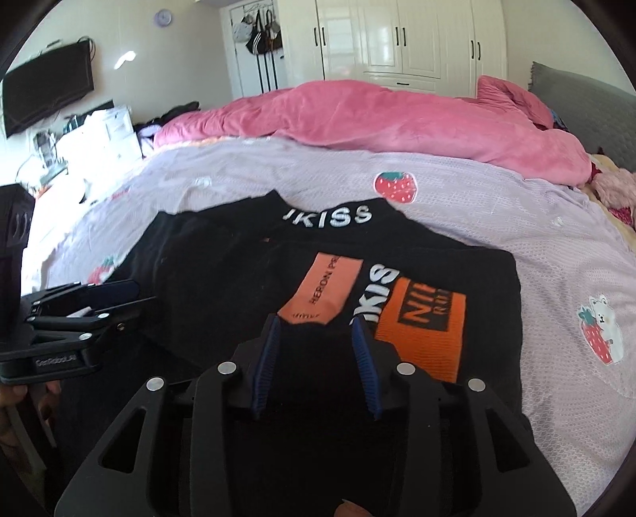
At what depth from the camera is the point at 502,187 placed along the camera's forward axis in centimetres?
28.6

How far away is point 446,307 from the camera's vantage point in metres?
0.140

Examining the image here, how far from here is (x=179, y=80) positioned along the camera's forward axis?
1.726 meters

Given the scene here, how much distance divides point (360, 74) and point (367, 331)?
264.8 cm

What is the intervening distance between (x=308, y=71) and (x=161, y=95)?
1.503m

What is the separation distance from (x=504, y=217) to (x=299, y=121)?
0.451 meters

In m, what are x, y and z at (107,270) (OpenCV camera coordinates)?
(-0.279, 0.012, 0.237)

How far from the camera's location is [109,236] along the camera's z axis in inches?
11.55

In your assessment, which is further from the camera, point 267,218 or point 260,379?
point 267,218

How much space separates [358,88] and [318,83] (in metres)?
0.107

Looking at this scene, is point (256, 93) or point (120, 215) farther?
point (256, 93)

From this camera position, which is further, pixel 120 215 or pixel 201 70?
pixel 201 70

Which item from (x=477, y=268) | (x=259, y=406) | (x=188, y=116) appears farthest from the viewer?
(x=188, y=116)

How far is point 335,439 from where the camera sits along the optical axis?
103 millimetres

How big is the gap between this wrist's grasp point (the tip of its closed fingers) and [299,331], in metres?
0.026

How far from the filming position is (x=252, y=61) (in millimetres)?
2336

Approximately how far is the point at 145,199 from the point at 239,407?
1.483 ft

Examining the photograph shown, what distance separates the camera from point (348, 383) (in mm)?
122

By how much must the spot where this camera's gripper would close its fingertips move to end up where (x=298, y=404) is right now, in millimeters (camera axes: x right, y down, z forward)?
(-11, 44, -9)

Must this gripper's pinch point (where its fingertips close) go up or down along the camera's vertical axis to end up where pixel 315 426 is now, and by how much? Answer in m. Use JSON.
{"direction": "down", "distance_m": 0.052}

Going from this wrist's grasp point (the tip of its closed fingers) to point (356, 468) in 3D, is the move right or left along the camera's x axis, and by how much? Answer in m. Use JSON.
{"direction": "right", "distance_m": 0.019}

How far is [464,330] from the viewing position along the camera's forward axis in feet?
0.422

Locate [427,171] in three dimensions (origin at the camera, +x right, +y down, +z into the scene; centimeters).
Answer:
(16.9, -13.7, 32.5)

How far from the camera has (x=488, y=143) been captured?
313 millimetres

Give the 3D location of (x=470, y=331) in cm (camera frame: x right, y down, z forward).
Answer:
(10.4, 4.7, 13.6)

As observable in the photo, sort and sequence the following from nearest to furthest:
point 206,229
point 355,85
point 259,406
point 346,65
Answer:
point 259,406, point 206,229, point 355,85, point 346,65

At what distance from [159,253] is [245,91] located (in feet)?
11.446
